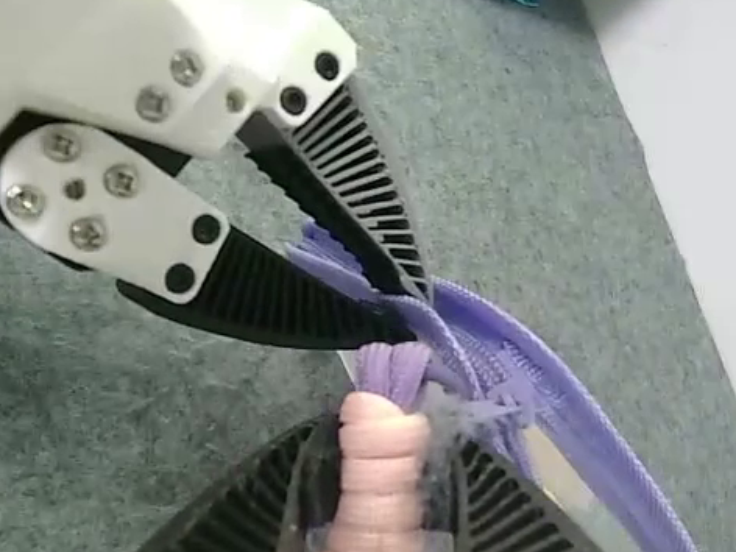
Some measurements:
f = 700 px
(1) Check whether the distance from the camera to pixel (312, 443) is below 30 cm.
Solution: Yes.
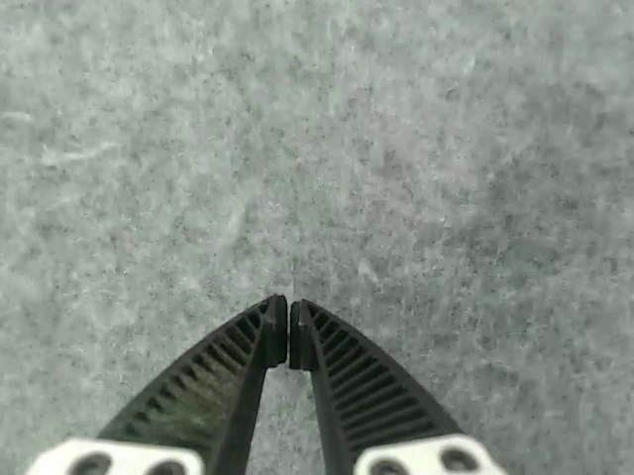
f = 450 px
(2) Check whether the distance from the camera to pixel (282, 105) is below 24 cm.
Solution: Yes.
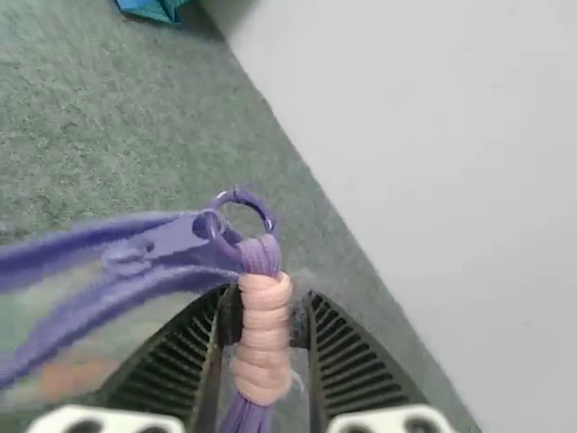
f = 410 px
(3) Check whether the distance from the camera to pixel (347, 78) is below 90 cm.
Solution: Yes.
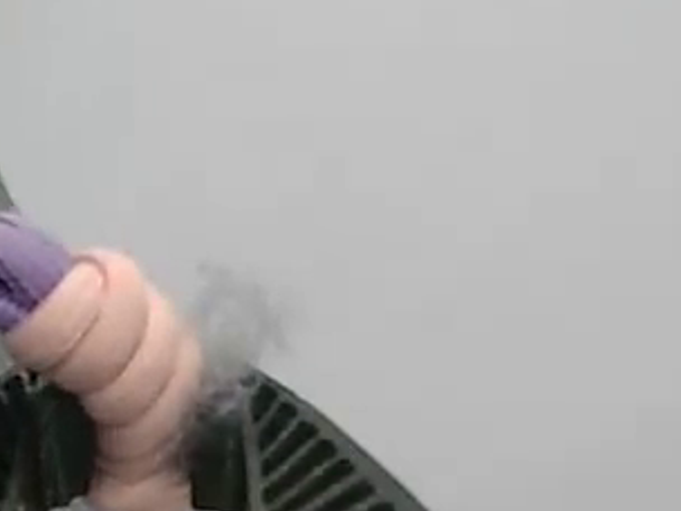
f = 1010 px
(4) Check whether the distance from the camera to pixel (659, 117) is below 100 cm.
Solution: Yes.
